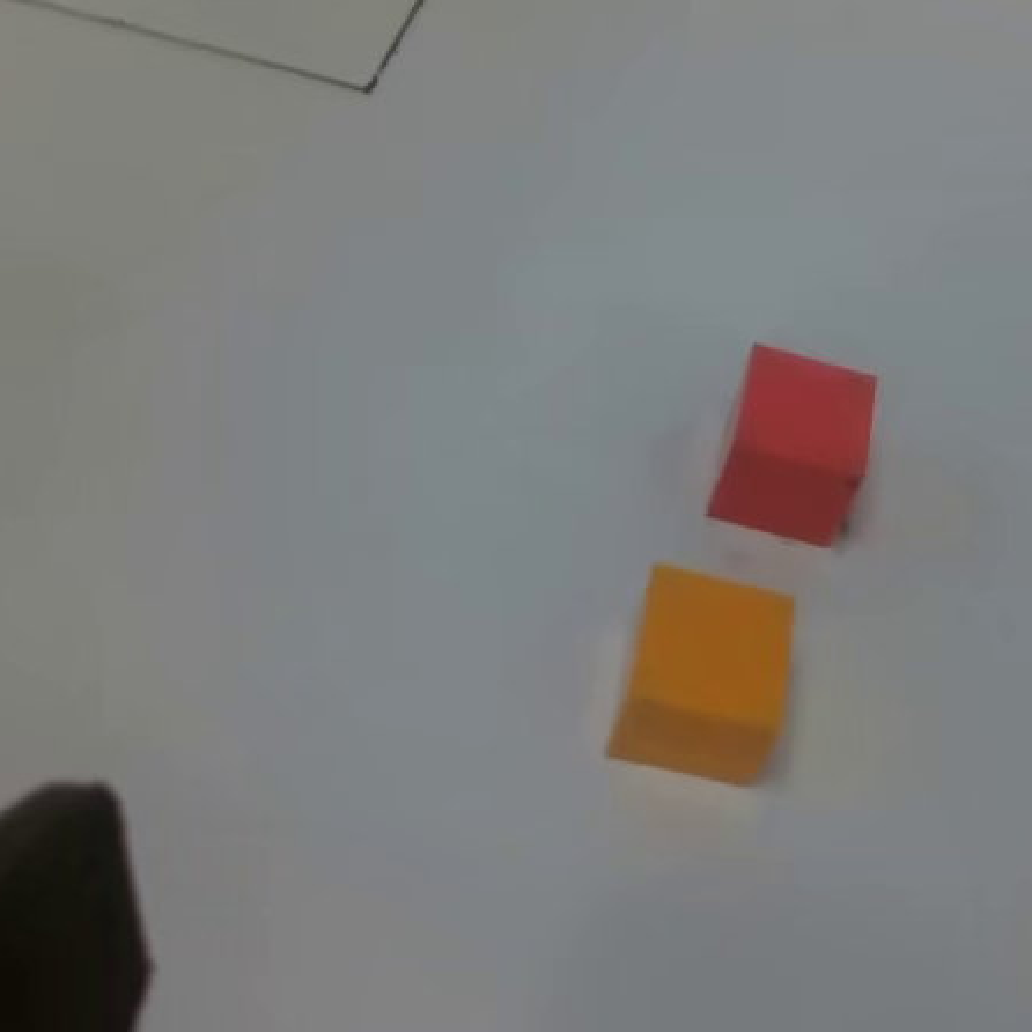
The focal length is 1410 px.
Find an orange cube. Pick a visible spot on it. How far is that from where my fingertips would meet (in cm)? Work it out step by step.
Where the fingertips would meet: at (679, 829), depth ≈ 12.0 cm
Orange cube: at (704, 672), depth ≈ 35.6 cm
Ahead = object depth - fingertip depth = 35.6 - 12.0 = 23.6 cm
Right of the fingertips ≈ 1.1 cm
Down from the fingertips ≈ 1.9 cm
Straight-line distance = √(ahead² + right² + down²) = √(23.6² + 1.1² + 1.9²) = 23.7 cm
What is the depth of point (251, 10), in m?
0.537
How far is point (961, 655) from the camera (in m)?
0.421
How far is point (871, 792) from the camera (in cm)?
38.9
